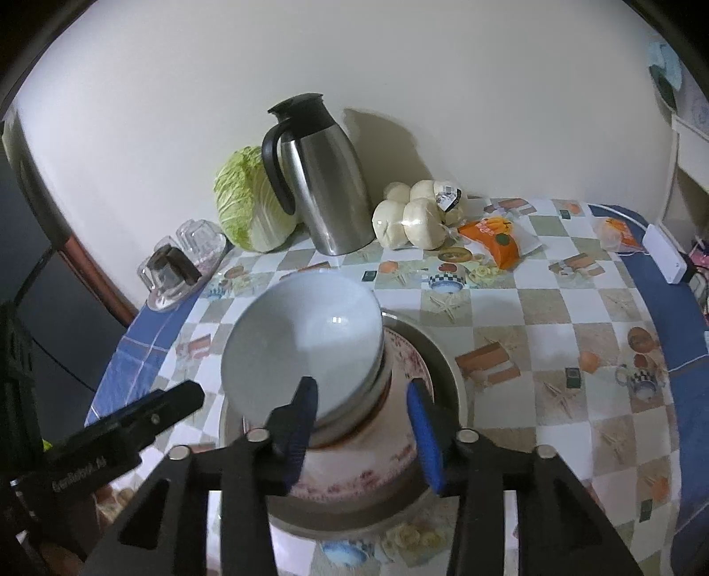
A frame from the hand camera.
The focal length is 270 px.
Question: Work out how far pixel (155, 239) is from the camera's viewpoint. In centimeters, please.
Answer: 74 centimetres

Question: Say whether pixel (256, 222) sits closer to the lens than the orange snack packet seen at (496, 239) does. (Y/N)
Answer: N

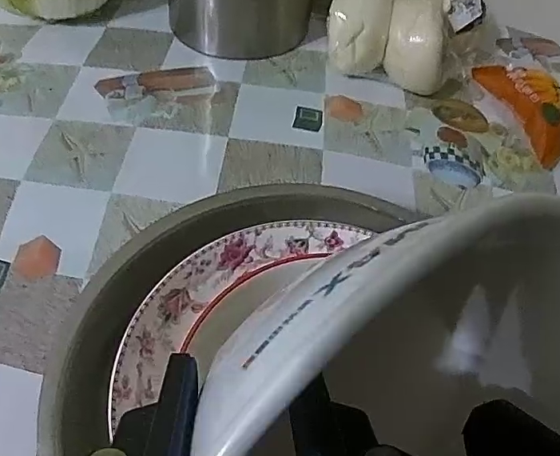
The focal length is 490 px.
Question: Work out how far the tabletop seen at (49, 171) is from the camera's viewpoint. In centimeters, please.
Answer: 31 centimetres

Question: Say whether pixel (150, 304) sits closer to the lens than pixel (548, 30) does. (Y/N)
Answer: Y

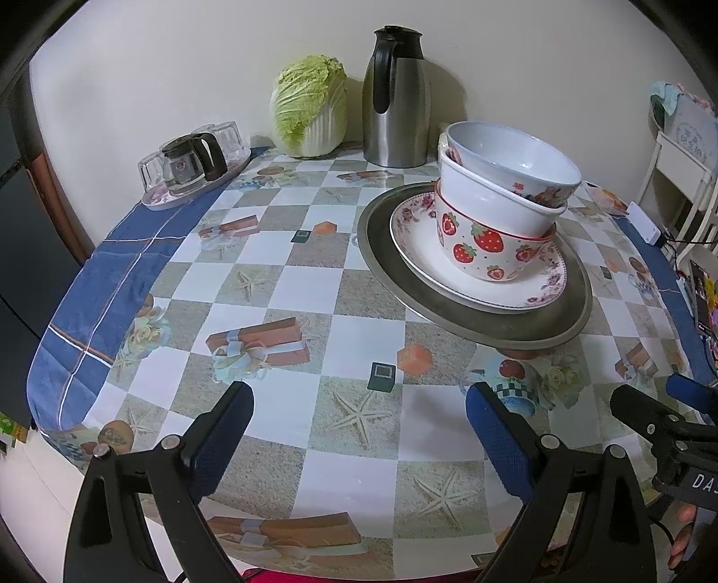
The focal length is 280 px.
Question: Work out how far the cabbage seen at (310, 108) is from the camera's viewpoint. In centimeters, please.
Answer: 38 centimetres

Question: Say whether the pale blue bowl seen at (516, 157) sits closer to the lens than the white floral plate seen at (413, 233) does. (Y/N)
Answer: Y

